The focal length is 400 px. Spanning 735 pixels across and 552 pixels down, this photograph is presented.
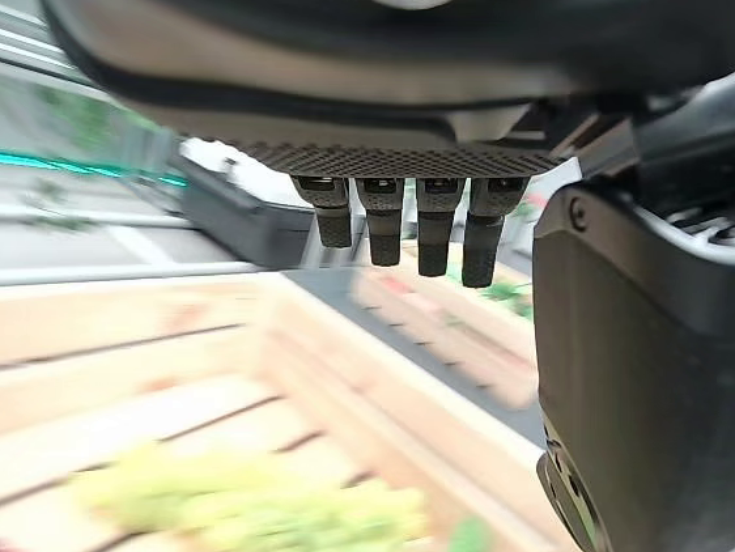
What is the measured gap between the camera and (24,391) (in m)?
0.327

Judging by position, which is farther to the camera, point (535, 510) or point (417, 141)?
point (535, 510)

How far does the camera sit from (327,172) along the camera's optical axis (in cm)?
9.6

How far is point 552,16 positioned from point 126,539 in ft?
1.291

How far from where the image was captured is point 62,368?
342mm

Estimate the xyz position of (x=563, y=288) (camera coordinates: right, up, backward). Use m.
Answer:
(0.034, -0.002, -0.066)

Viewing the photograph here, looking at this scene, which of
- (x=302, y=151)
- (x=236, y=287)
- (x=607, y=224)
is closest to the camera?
(x=607, y=224)

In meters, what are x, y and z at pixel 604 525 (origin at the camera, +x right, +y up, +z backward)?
(0.045, -0.048, -0.070)

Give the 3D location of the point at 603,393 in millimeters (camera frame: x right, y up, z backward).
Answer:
(38, -19, -60)

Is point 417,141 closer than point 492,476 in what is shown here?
Yes

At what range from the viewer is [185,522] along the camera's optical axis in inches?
11.83

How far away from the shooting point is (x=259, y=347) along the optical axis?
47.8 centimetres

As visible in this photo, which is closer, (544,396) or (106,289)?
(544,396)

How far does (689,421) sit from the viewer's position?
4.8cm

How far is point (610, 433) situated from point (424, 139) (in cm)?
5.7

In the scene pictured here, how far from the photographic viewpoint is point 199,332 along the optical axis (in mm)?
424

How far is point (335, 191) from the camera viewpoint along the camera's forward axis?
14.0cm

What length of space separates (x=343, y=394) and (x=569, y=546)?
9.56 inches

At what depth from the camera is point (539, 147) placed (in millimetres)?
62

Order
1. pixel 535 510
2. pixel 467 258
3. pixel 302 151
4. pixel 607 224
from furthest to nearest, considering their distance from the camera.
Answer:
1. pixel 535 510
2. pixel 467 258
3. pixel 302 151
4. pixel 607 224

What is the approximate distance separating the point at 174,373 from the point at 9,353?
134mm

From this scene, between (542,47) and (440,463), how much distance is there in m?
0.376

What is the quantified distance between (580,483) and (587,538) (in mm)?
16
